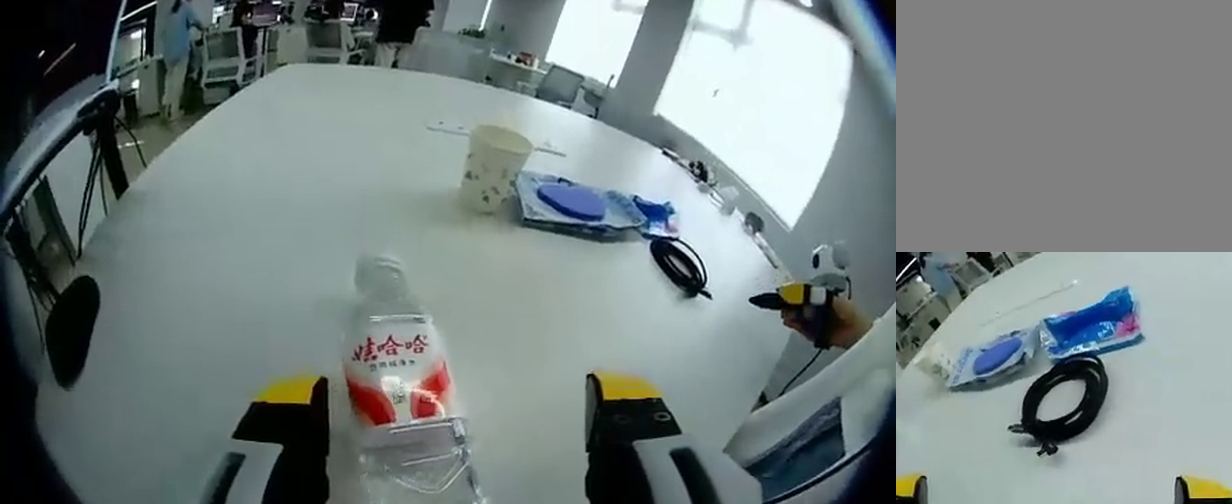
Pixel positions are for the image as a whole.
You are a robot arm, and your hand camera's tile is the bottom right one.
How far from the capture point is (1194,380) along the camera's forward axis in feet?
0.652

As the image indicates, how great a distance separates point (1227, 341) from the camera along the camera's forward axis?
204 millimetres

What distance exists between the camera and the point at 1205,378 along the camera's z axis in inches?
7.60

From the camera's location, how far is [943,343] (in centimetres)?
73.9

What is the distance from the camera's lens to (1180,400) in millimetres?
193

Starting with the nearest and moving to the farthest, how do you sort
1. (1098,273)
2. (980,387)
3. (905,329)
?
(980,387) → (1098,273) → (905,329)

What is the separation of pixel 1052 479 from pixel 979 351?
1.109 ft

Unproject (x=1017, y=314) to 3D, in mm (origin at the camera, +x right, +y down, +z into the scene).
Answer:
(-105, -146, 545)

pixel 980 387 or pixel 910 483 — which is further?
pixel 980 387

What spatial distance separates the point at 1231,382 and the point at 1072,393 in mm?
163

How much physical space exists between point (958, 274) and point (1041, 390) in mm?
3345

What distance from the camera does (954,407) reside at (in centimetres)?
38.4

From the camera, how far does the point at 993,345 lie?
45.5 cm

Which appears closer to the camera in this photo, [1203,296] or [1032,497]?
[1032,497]

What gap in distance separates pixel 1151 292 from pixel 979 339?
0.404 meters

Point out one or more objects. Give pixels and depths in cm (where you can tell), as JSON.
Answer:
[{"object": "blue packets", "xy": [1093, 323], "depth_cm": 31.4}, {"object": "cable", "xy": [1064, 403]}]

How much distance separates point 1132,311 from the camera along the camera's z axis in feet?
0.962

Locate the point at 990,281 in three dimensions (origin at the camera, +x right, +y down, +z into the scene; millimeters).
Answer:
(-365, -488, 1142)
